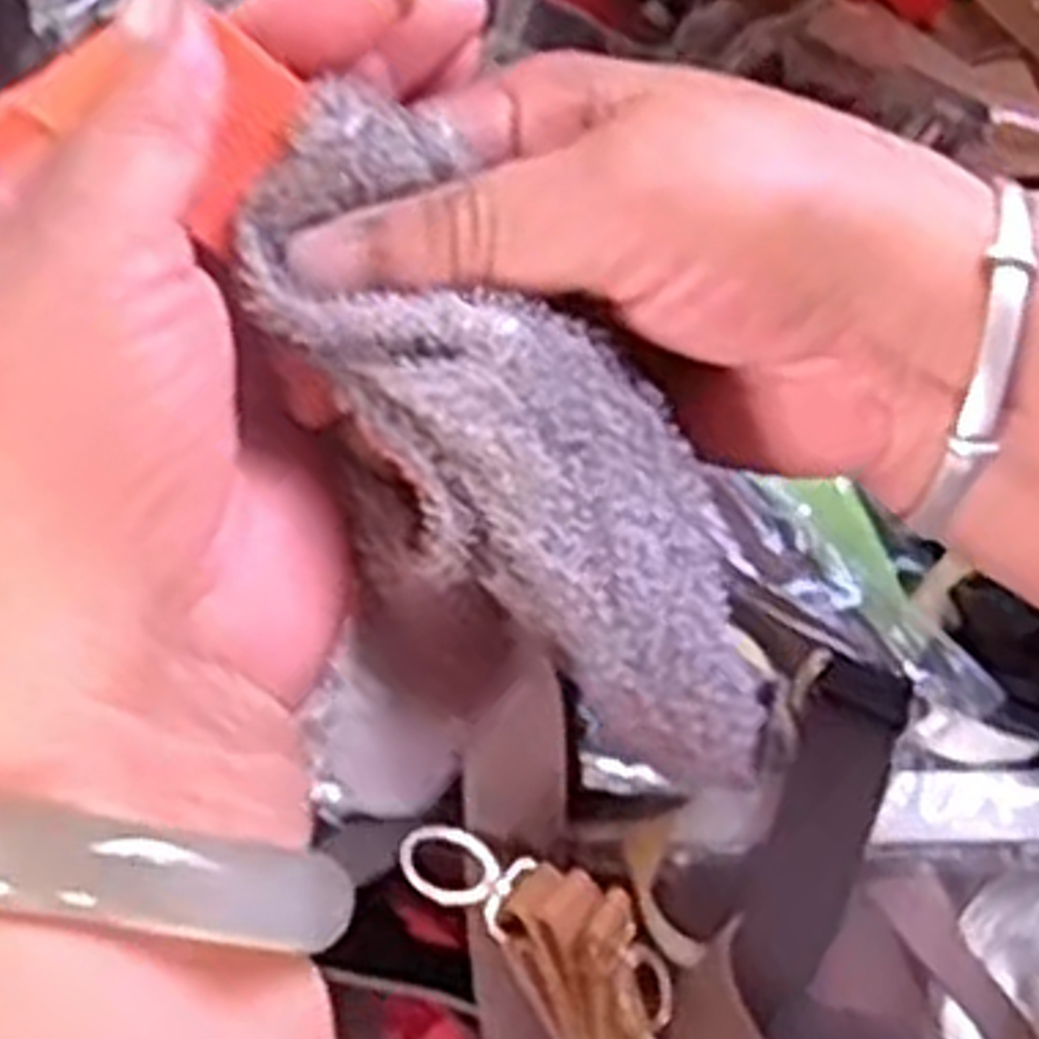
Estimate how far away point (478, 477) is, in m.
0.269
